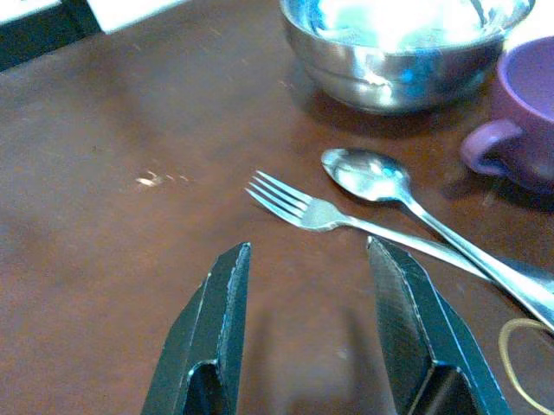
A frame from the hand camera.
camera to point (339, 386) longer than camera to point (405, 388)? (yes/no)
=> yes
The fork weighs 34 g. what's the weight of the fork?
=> The fork weighs 34 g.
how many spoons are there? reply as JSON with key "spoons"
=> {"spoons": 1}
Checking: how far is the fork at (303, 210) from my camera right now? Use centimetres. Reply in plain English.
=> The distance between the lens and the fork at (303, 210) is 22.8 cm.
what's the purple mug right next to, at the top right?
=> a shiny metal bowl
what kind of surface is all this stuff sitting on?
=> a worn brown tabletop
